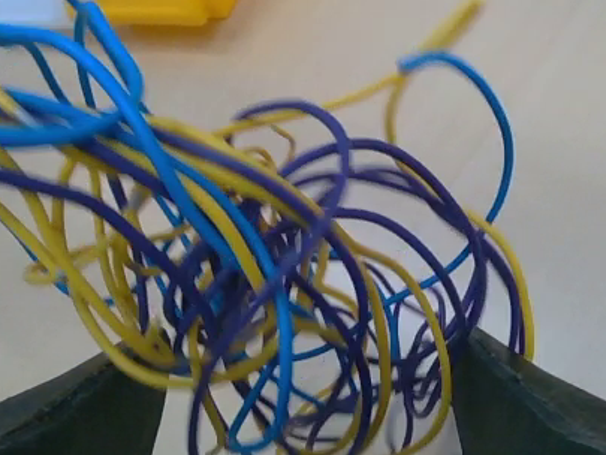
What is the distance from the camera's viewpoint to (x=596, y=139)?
0.25 meters

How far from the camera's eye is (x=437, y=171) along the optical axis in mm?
274

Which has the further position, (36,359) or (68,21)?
(68,21)

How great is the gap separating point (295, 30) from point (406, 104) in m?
0.10

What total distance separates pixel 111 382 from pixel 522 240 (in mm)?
184

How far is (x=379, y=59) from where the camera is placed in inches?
12.56

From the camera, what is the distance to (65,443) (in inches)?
3.55

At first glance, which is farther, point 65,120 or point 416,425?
point 416,425

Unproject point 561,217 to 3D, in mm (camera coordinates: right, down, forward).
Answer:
(106, -4, 238)

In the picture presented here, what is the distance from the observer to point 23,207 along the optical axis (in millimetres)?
404

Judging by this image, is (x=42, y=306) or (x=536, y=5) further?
(x=42, y=306)

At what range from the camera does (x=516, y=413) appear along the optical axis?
0.09 metres

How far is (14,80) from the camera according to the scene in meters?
0.48

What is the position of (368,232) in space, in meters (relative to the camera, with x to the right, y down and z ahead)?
(0.031, 0.003, 0.277)

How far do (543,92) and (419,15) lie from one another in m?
0.09

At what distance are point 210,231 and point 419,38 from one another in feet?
0.83

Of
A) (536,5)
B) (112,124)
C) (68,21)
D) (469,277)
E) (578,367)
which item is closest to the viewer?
(112,124)

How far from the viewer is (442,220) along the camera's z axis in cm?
26.0

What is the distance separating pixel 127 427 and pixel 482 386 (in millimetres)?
71

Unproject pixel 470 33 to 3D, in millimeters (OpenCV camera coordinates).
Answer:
(84, -97, 299)

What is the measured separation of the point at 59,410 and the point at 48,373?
26.7 centimetres

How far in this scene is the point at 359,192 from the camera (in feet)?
0.95

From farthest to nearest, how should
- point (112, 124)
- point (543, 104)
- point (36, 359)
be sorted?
point (36, 359) > point (543, 104) > point (112, 124)
